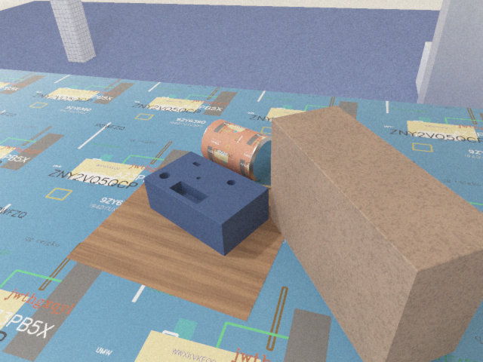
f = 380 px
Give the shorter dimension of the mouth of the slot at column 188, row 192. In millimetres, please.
21 mm
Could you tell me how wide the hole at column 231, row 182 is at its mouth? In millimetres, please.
13 mm
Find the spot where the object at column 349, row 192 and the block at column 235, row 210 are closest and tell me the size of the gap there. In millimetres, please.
4 mm
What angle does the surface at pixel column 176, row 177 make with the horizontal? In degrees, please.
1 deg
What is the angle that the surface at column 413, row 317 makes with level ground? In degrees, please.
90 deg
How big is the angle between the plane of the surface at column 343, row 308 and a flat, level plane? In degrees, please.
90 deg
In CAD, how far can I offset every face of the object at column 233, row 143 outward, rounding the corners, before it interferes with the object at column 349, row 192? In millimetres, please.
69 mm
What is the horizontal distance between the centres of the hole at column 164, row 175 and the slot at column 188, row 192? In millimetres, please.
55 mm
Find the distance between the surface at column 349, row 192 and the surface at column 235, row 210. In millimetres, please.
176 mm
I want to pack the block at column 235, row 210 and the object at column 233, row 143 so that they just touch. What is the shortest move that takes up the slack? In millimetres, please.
33 mm
